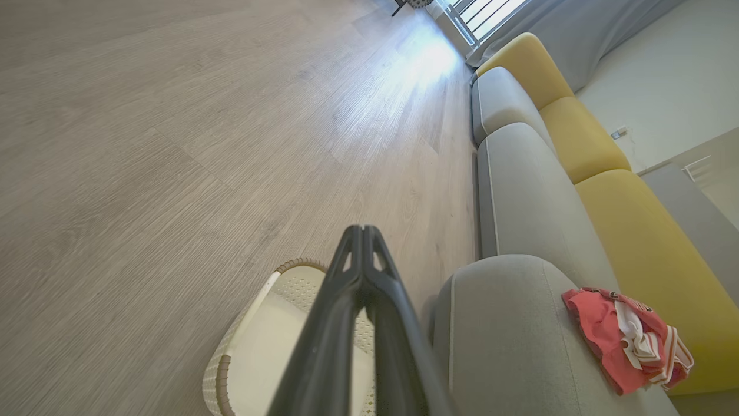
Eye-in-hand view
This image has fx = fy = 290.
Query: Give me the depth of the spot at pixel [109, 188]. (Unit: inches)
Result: 17
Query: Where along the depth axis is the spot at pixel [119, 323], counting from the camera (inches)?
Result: 15
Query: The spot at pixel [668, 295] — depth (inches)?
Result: 42
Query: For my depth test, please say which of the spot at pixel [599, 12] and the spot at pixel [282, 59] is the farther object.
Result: spot at pixel [599, 12]
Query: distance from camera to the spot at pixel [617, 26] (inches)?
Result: 108
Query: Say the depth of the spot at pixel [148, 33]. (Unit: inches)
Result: 24
